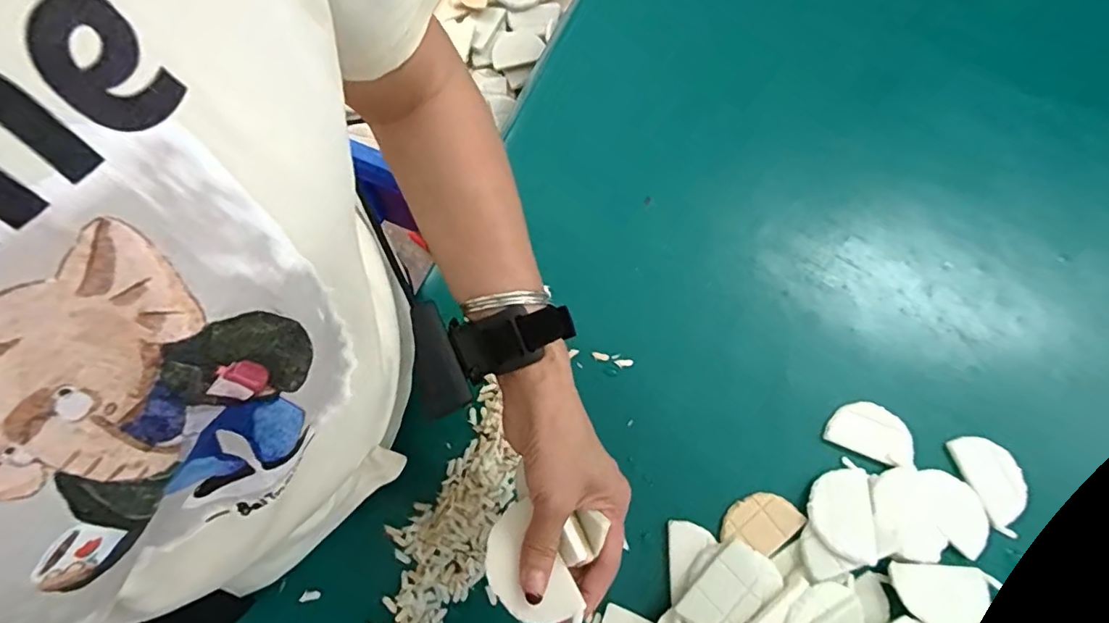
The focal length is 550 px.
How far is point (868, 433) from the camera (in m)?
0.445
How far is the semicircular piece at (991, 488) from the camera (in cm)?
43.8
